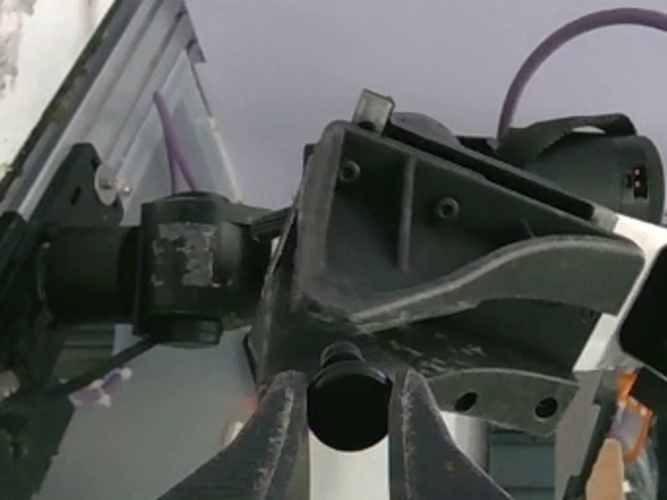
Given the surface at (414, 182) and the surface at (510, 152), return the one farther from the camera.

The surface at (510, 152), I'd say.

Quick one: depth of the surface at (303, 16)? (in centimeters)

It's about 75.3 centimeters away.

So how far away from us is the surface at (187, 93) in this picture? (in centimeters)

About 77.9 centimeters from the camera.

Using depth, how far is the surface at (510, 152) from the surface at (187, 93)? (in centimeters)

About 50.3 centimeters.

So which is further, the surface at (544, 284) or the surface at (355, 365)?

Looks like the surface at (544, 284).

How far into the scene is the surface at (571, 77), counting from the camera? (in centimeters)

Roughly 75.9 centimeters from the viewpoint.

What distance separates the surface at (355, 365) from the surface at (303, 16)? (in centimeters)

That's roughly 60.4 centimeters.

